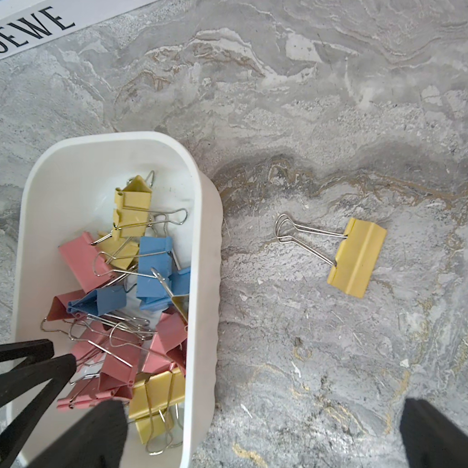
If a tool sits on the left side of the yellow binder clip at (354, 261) in the camera's view and pushes it sideways, will the yellow binder clip move away from the gripper?
(1) no
(2) yes
Answer: (2)
Bucketing x into two bins where bin 0 is the left half, which does the yellow binder clip fall in, column 1 or column 0?
(1) column 1
(2) column 0
Answer: (1)
